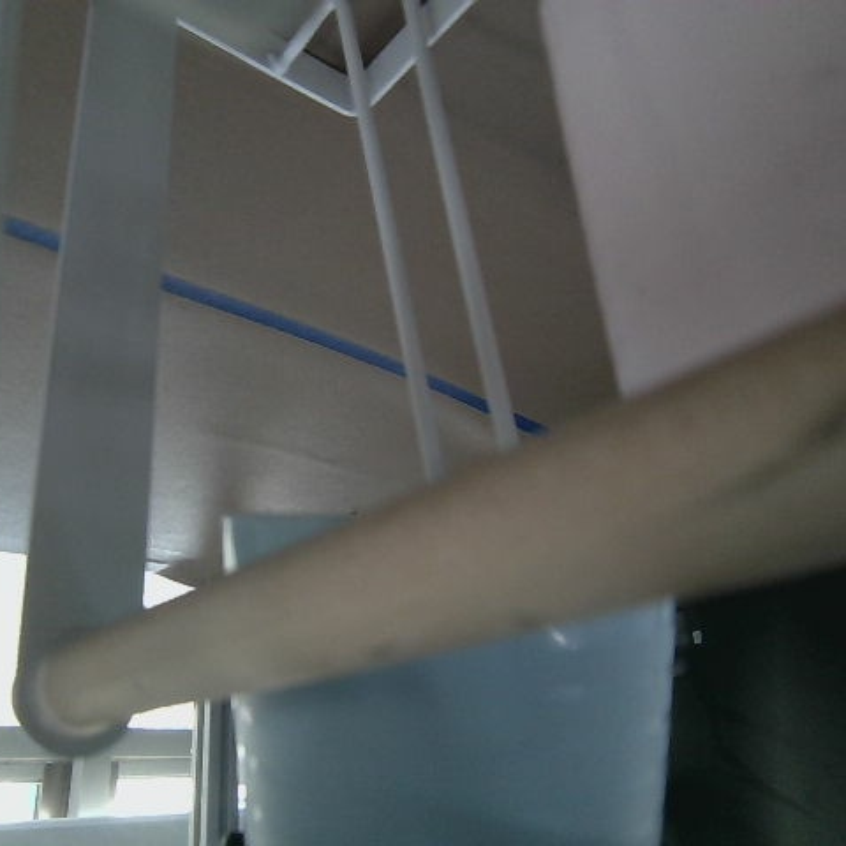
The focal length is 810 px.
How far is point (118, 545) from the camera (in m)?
0.14
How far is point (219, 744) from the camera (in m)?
0.66
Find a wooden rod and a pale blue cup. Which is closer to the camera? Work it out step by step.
Wooden rod: pixel (512, 566), depth ≈ 6.1 cm
Pale blue cup: pixel (448, 707), depth ≈ 10.3 cm
Depths: 6.1 < 10.3
Closer: wooden rod
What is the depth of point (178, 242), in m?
0.30
